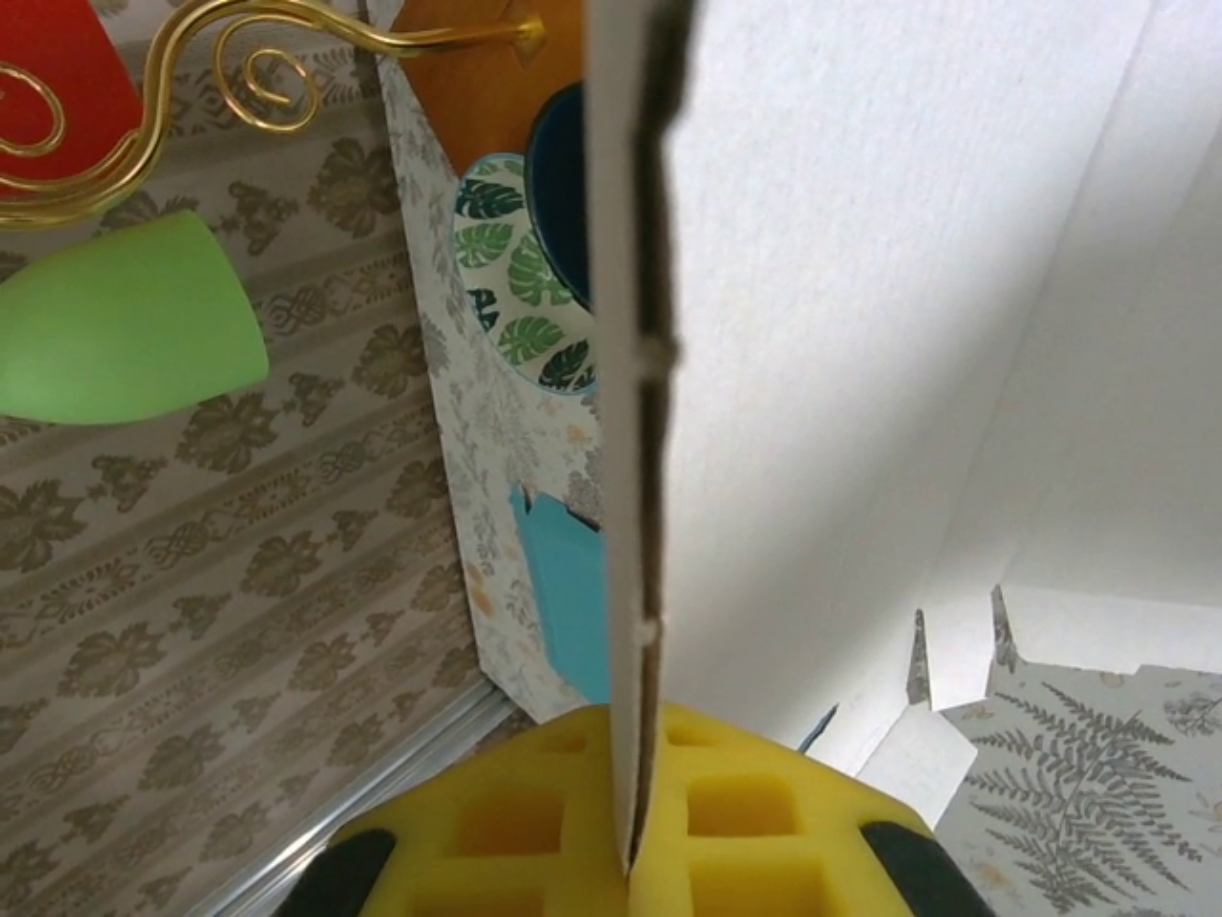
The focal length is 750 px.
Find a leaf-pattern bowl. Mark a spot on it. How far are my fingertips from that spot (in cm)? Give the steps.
Where the fingertips would meet: at (626, 742), depth ≈ 9.3 cm
Leaf-pattern bowl: at (527, 314), depth ≈ 41.9 cm
Forward = object depth - fingertip depth = 41.9 - 9.3 = 32.6 cm
Right of the fingertips ≈ -5.1 cm
Down from the fingertips ≈ -11.6 cm
Total distance = sqrt(forward^2 + right^2 + down^2) = sqrt(32.6^2 + (-5.1)^2 + (-11.6)^2) = 35.0 cm
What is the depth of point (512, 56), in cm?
35.6
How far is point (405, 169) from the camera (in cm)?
50.0
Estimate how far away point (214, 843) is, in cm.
71.5
